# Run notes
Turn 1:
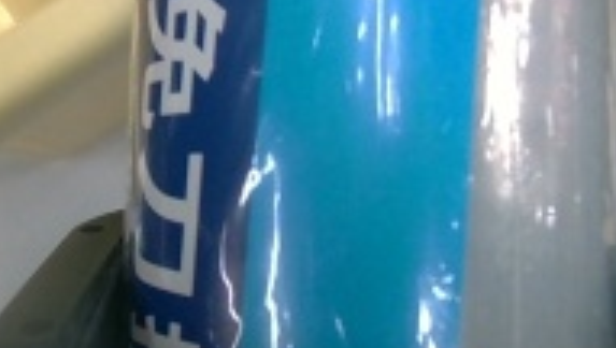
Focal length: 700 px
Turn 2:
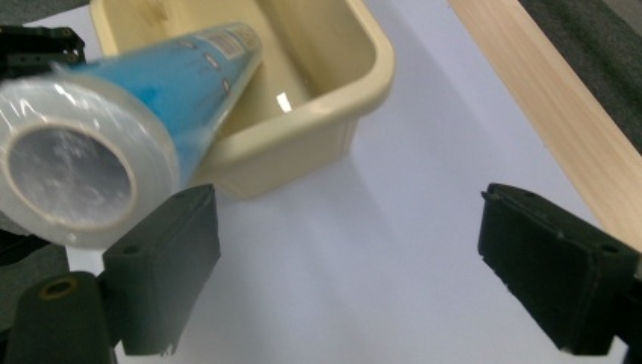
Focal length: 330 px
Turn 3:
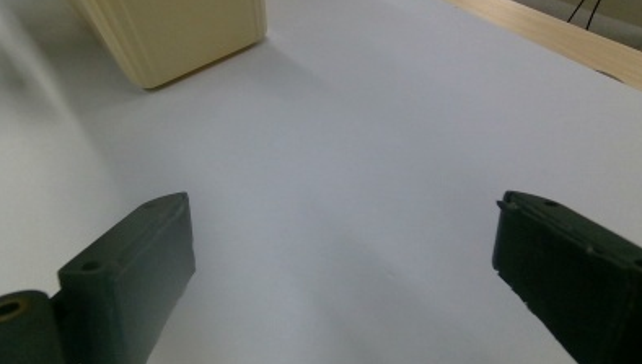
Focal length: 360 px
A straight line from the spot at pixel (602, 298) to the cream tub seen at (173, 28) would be 30.5 centimeters long.
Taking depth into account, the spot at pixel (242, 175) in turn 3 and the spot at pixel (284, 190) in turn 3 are 3.3 centimeters apart.
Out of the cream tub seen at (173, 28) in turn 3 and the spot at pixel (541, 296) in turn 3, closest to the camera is the spot at pixel (541, 296) in turn 3.
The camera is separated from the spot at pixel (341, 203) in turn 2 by 33.4 centimeters.
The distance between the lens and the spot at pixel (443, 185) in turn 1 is 6.6 centimeters.
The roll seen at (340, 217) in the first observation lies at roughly 6.5 centimeters from the camera.
